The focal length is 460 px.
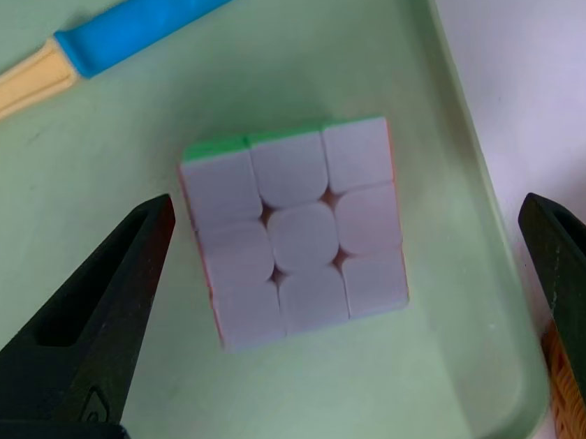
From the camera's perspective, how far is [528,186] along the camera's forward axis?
0.201 meters

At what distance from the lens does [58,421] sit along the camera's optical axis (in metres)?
0.067

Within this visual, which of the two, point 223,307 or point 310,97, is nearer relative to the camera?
point 223,307

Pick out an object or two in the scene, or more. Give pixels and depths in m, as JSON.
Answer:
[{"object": "puzzle cube", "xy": [295, 239], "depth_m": 0.120}]

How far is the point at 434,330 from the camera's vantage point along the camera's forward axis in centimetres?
20.2

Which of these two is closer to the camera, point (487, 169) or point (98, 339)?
point (98, 339)

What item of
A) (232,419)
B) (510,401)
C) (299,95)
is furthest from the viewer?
(510,401)

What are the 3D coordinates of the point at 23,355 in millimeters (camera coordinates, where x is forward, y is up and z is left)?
(75, -22, 44)

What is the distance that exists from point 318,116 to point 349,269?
0.235ft

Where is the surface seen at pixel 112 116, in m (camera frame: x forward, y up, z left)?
(0.159, 0.036, 0.062)

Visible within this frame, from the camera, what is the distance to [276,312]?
124 mm

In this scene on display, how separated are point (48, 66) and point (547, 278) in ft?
0.523

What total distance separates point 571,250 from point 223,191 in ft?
0.270

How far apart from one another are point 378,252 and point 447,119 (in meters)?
0.085

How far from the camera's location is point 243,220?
11.7cm

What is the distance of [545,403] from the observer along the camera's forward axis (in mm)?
212

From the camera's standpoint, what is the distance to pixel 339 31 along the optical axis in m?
0.168

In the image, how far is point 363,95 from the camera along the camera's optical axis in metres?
0.174
